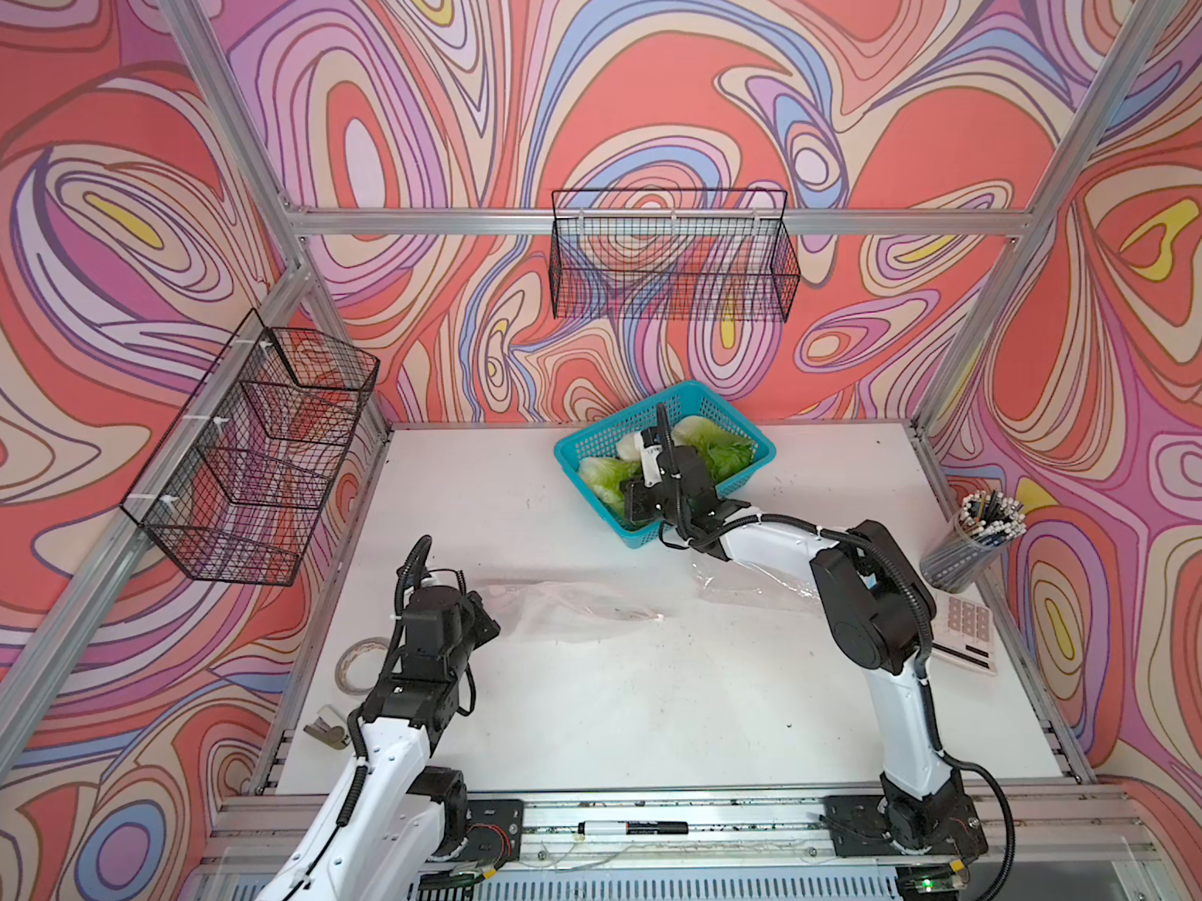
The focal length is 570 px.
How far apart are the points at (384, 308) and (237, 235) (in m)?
0.26
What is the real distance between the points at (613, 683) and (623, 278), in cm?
69.6
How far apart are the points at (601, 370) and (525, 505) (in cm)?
31.5
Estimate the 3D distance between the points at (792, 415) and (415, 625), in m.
0.92
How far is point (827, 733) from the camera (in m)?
0.83
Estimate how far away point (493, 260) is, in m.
0.98
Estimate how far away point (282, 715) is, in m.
0.89
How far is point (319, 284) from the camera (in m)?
0.97
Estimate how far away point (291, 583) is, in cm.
70.0
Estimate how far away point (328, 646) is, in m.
0.91
